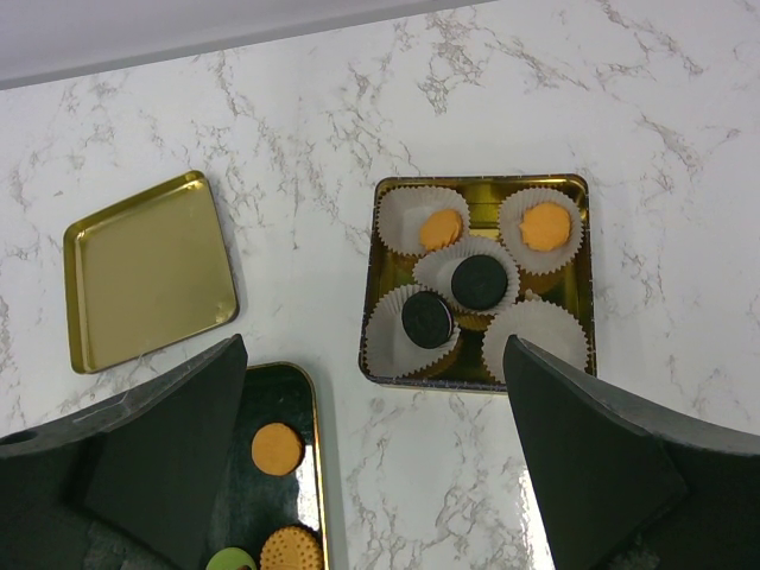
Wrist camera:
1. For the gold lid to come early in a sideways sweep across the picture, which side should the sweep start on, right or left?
left
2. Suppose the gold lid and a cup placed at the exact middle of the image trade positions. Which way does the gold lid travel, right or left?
right
